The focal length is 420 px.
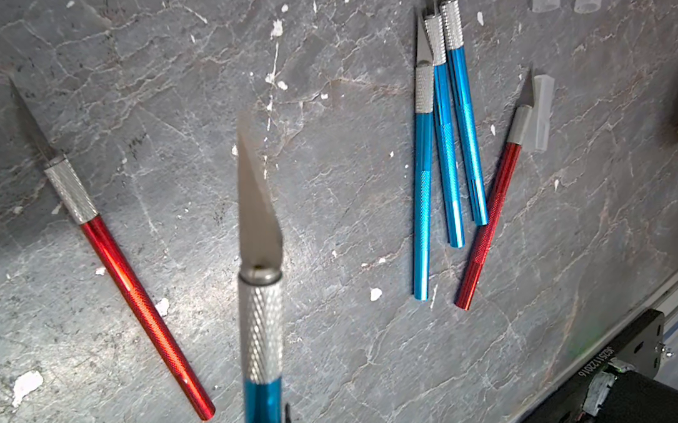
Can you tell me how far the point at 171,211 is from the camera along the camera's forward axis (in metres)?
0.149

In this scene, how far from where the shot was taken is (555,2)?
0.247 meters

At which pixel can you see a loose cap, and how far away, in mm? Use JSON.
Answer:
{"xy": [543, 112], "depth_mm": 265}

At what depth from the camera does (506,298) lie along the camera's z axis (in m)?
0.295

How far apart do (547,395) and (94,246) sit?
1.151ft

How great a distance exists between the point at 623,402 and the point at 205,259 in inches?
13.96

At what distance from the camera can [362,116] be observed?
0.644 feet

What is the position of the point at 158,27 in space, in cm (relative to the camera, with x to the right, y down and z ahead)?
(-6.2, -5.9, 13.7)

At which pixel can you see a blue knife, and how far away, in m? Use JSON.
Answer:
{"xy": [261, 325], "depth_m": 0.069}

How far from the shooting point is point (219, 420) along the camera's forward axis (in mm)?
177

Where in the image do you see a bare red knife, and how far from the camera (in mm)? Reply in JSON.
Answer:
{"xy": [132, 286], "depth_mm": 139}

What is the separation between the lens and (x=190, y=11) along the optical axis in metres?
0.142

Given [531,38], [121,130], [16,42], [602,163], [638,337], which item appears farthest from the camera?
[638,337]

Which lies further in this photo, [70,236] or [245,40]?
[245,40]

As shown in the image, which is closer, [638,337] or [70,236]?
[70,236]

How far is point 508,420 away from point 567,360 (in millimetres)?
73

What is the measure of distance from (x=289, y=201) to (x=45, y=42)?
10.3cm

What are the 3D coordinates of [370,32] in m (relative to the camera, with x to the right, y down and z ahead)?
(0.012, -0.073, 0.191)

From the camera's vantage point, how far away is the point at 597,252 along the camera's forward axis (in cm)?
35.7

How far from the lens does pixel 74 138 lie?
0.126m
